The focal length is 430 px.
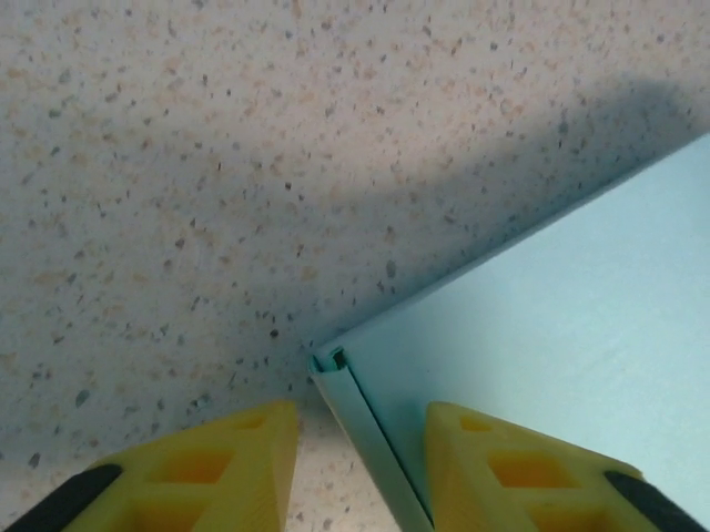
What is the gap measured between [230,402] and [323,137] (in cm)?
8.6

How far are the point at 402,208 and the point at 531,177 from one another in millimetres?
50

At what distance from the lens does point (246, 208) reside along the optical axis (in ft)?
0.433

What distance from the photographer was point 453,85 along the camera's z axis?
151 millimetres

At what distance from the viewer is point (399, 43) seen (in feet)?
0.489

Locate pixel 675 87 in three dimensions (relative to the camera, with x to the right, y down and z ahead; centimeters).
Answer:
(12.7, -7.1, 17.0)

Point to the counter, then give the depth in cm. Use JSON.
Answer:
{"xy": [223, 166], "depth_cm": 13.2}

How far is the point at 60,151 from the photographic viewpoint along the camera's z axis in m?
0.124

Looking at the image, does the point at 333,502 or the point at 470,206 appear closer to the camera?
the point at 333,502

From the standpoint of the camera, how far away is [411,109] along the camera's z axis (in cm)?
14.7

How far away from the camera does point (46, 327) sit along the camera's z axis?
0.117 m

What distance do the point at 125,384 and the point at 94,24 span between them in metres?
0.108

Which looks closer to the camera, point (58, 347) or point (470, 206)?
point (58, 347)

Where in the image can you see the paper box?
(555, 334)

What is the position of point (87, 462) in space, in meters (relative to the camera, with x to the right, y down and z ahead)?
(-0.072, 0.053, 0.115)

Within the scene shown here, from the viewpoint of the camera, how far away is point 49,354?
0.117 metres

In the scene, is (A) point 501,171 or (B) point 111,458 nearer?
(B) point 111,458

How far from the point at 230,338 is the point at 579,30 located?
17.1 centimetres

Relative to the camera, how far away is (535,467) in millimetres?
68
